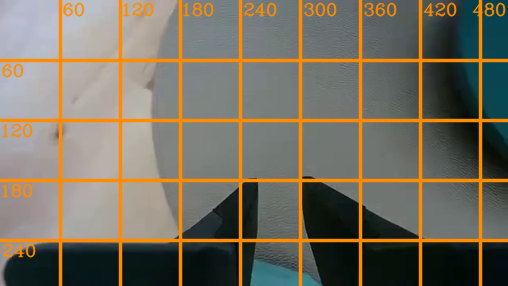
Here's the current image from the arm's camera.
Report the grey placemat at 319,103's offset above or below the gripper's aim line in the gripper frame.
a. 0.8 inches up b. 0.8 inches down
a
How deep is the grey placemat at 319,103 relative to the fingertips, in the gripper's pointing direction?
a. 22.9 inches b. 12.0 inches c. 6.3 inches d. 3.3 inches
d
